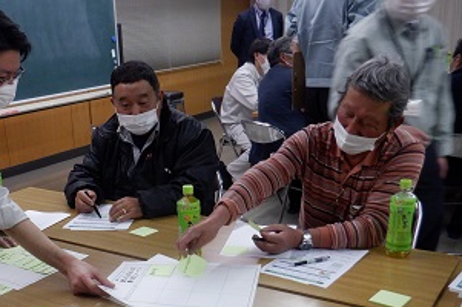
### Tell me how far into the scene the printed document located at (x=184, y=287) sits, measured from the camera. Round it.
Close to 1.8 m.

